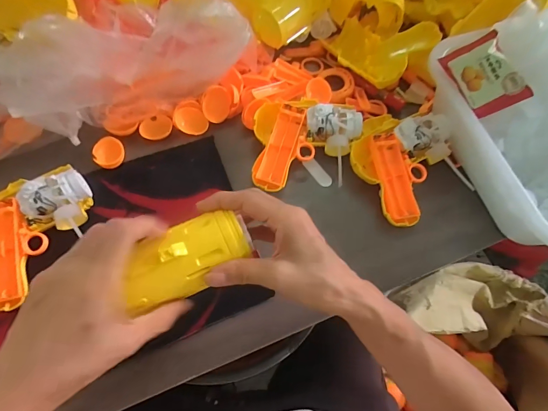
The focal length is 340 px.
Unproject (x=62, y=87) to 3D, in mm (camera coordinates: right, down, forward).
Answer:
(-242, -135, 393)

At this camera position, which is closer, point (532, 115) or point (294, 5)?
point (532, 115)

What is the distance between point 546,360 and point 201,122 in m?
0.779

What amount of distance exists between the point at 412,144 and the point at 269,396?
0.416 m

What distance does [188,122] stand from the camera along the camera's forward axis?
45.5cm

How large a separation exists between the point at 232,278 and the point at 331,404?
32.8cm

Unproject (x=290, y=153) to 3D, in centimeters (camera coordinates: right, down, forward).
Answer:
(2.1, -6.5, 42.9)

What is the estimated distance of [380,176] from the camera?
1.393ft

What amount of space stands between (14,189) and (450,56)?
522 mm

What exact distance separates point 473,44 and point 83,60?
1.445 feet

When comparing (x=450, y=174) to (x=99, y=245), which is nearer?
(x=99, y=245)

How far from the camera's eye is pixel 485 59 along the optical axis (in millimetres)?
384

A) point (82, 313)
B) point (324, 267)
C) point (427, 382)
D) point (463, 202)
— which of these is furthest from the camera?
point (463, 202)

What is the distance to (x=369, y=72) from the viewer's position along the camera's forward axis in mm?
487

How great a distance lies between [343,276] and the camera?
26.6 centimetres

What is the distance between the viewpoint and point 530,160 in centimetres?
39.5

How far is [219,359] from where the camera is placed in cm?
35.9

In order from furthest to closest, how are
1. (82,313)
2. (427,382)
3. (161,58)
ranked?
(161,58) → (427,382) → (82,313)

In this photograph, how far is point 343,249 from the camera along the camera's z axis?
42.7 centimetres

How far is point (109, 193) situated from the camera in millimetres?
429

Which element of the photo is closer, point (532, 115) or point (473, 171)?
point (532, 115)

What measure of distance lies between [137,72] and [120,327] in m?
0.270

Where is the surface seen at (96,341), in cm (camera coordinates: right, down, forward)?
(-11.4, 8.7, 22.0)
